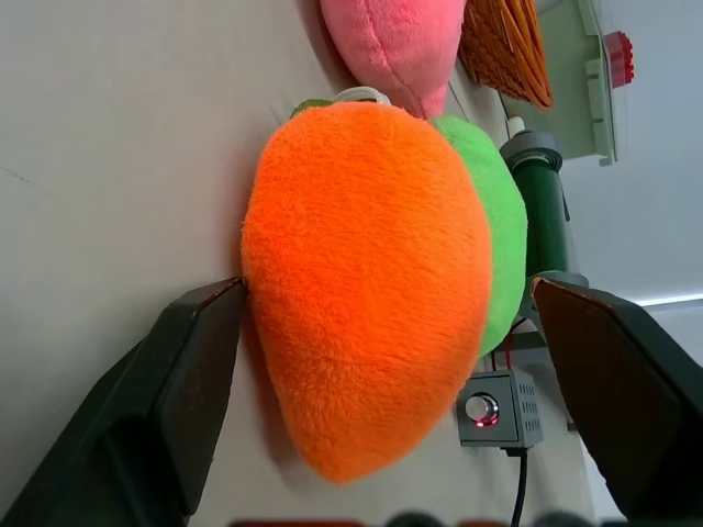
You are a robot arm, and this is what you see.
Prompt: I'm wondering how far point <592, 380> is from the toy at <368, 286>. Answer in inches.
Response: 1.8 in

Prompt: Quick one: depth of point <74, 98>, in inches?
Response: 3.2 in

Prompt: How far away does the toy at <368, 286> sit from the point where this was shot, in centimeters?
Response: 9.5 cm

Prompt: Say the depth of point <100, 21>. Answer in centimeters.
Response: 8.9 cm

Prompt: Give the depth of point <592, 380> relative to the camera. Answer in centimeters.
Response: 7.8 cm

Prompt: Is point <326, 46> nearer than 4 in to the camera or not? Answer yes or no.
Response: No

